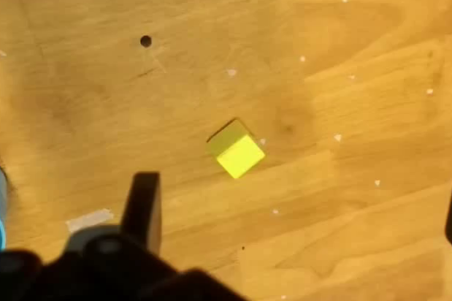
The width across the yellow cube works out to 3.5 cm.
